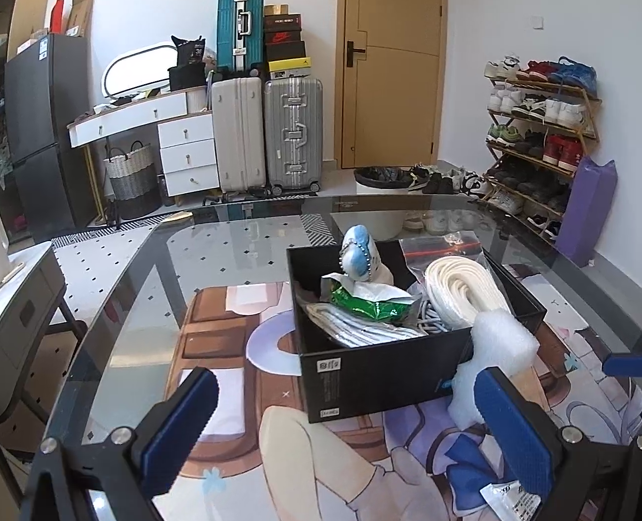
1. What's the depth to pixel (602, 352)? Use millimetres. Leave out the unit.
212
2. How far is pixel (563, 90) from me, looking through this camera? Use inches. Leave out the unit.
36.6
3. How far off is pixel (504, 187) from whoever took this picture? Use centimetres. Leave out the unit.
154.7
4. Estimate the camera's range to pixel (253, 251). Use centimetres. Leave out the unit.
40.5
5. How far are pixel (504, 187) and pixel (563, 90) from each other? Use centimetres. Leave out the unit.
72.9
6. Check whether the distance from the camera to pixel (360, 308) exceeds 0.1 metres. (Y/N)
Y
